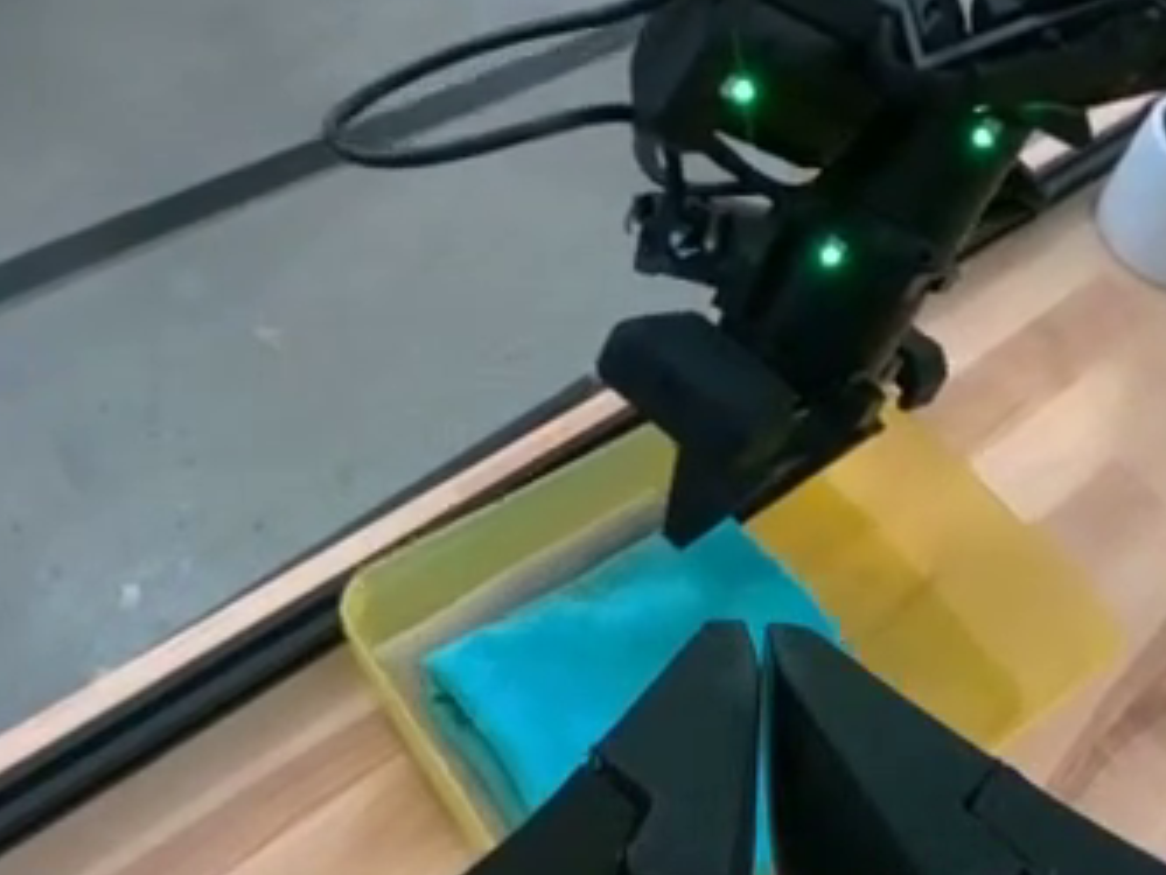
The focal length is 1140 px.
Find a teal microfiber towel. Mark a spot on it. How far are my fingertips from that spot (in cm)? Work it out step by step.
Where the fingertips would meet: pixel (759, 670), depth ≈ 11.0 cm
Teal microfiber towel: pixel (540, 677), depth ≈ 42.9 cm
Ahead = object depth - fingertip depth = 42.9 - 11.0 = 31.9 cm
Right of the fingertips ≈ -5.3 cm
Down from the fingertips ≈ 5.8 cm
Total distance = √(ahead² + right² + down²) = √(31.9² + (-5.3)² + 5.8²) = 32.9 cm
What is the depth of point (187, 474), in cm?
145.5
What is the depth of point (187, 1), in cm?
201.9
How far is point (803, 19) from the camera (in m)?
0.353
